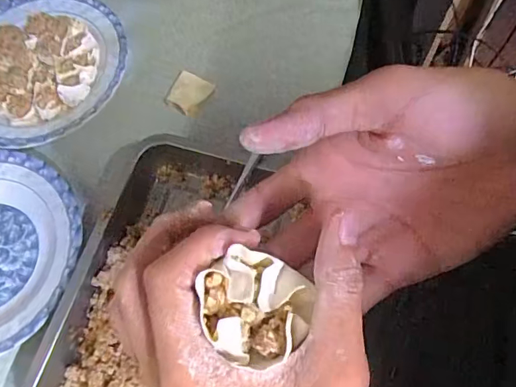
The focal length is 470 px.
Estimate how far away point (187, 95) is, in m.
0.550
